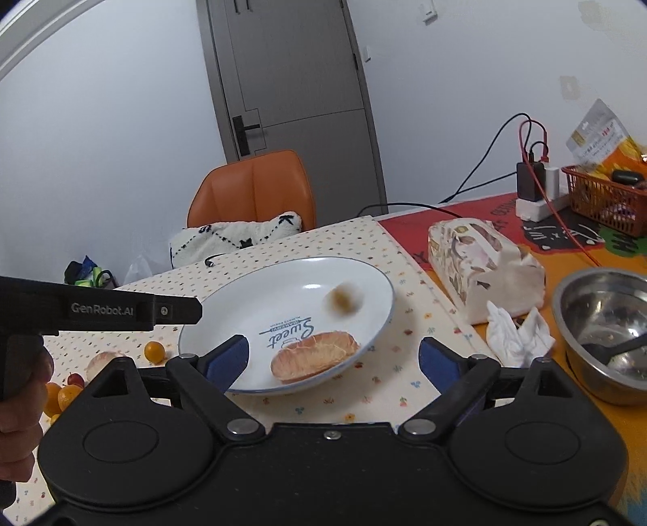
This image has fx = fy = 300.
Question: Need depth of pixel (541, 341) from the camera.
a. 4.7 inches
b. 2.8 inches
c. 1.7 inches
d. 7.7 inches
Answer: d.

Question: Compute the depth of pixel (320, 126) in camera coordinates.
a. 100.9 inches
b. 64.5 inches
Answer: b.

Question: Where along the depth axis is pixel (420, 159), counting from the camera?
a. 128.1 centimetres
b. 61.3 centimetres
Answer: a.

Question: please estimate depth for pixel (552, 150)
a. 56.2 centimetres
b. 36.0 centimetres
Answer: a.

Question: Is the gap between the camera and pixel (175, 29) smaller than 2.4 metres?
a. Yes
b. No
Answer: a.

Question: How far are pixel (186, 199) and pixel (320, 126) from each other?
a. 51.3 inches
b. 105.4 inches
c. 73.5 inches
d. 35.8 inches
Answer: d.

